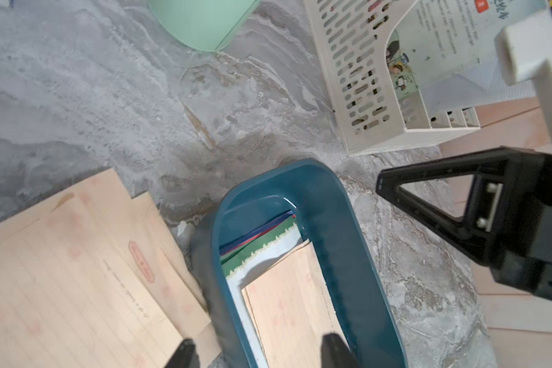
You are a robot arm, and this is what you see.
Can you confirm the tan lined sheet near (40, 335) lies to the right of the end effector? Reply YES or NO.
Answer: NO
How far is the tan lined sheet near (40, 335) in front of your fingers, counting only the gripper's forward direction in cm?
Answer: ~5.8 cm
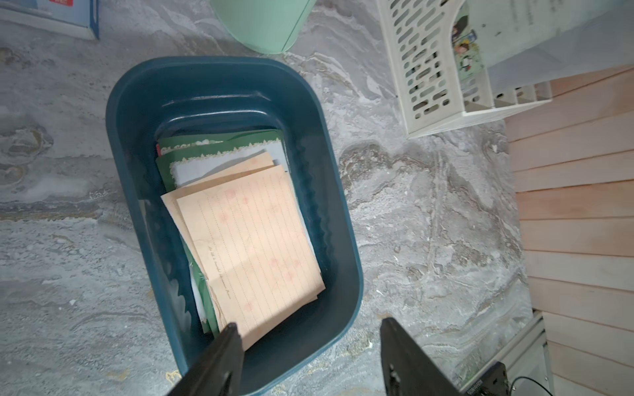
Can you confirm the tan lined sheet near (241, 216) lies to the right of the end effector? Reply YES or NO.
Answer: NO
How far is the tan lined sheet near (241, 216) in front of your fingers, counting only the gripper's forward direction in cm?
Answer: ~13.1 cm
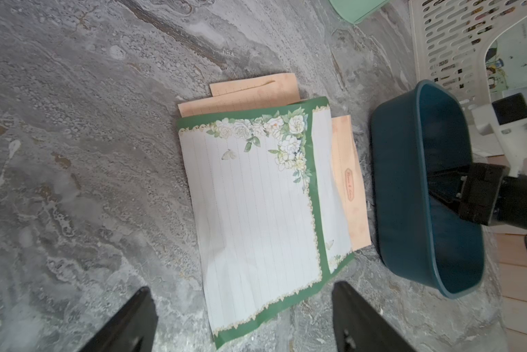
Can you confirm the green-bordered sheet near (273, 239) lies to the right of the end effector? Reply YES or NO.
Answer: YES
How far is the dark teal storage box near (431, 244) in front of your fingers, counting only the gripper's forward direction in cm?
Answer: ~11.8 cm
